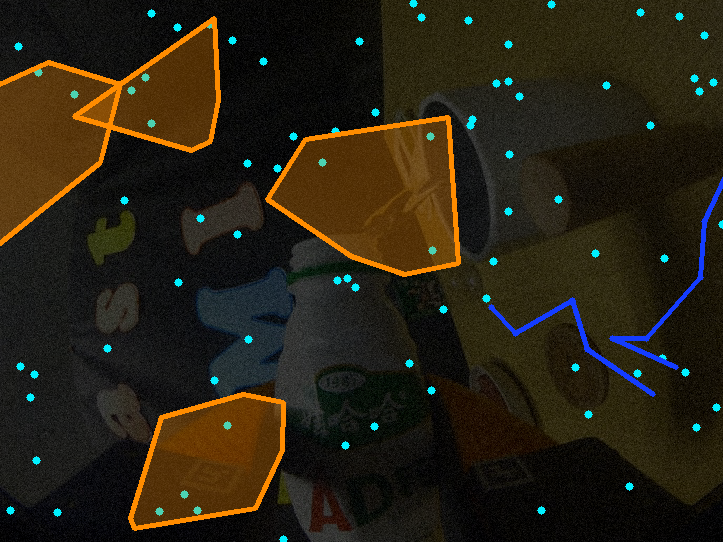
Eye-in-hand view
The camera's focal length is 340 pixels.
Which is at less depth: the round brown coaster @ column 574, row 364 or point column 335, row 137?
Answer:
The round brown coaster @ column 574, row 364 is nearer the lens.
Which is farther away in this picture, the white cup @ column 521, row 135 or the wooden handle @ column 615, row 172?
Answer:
The white cup sits farther back.
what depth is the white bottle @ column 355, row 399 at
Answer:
The camera is 9.6 centimetres from the white bottle @ column 355, row 399.
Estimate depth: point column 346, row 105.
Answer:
Approximately 95.3 centimetres.
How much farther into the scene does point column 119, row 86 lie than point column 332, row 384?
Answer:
54.1 centimetres.
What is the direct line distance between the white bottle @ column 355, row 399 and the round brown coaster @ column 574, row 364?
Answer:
About 22.4 centimetres, straight-line.
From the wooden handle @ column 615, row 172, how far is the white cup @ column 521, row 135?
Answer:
~3.9 centimetres
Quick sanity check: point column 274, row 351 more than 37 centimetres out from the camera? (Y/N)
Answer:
Y
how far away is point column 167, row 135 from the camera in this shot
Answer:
I'd say 89.0 centimetres.
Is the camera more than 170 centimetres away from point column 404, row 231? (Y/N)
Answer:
N
